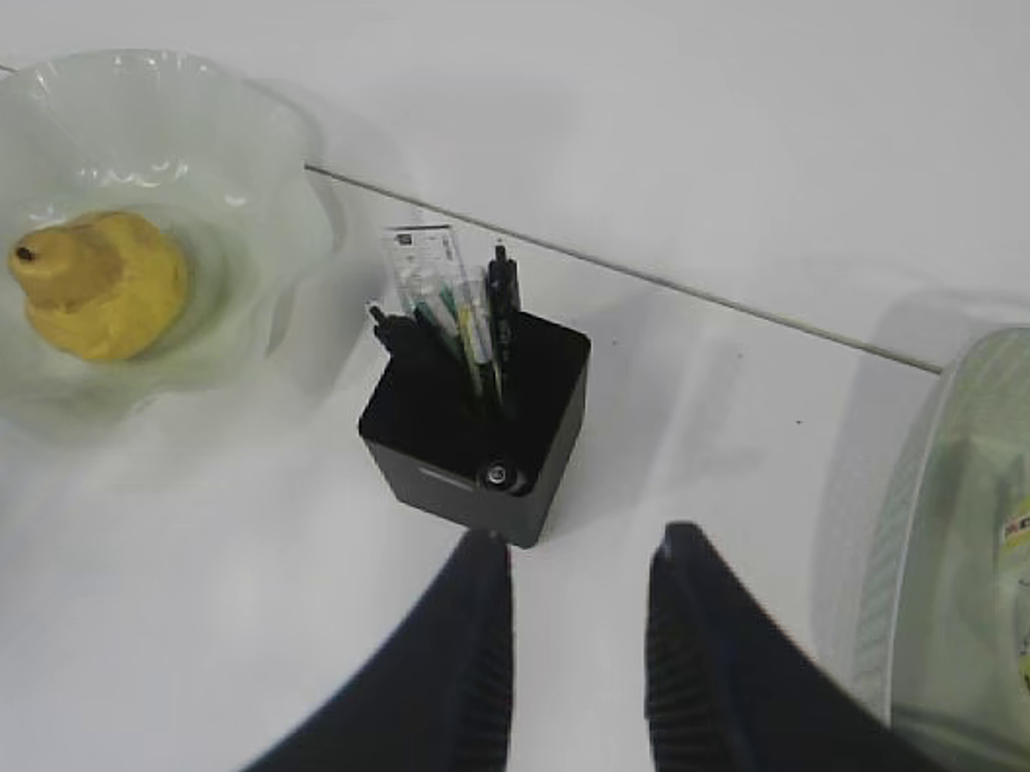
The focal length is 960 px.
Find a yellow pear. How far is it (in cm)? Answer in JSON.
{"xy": [102, 277], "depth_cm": 44.4}
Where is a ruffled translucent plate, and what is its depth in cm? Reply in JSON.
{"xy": [158, 135], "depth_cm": 52.5}
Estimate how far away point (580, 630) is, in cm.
44.7
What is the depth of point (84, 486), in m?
0.47
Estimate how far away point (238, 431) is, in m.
0.48
